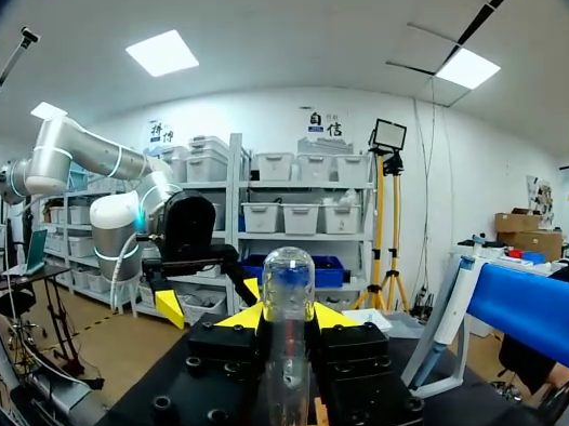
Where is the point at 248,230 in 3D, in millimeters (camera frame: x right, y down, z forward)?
(-290, 141, 1811)

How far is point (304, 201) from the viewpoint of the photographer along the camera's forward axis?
216.9cm

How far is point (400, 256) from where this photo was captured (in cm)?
223.5

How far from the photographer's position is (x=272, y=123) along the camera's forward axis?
2.402m

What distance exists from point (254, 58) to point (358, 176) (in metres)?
1.550

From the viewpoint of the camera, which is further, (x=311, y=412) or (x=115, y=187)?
(x=115, y=187)

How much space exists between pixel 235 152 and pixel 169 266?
1724 mm

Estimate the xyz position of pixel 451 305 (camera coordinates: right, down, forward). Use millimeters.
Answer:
(206, 112, 208)

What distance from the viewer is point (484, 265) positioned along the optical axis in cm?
20.1

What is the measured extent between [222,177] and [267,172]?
1.678ft

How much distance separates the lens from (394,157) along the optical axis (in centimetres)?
179.3

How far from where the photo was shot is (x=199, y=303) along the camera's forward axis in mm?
1834

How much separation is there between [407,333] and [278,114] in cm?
243.3

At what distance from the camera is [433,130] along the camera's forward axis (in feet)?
7.478

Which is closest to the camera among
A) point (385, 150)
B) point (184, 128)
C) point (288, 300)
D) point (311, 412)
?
point (288, 300)

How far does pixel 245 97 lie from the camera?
2.445 meters

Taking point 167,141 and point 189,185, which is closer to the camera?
point 189,185

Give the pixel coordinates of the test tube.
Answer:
[288,328]
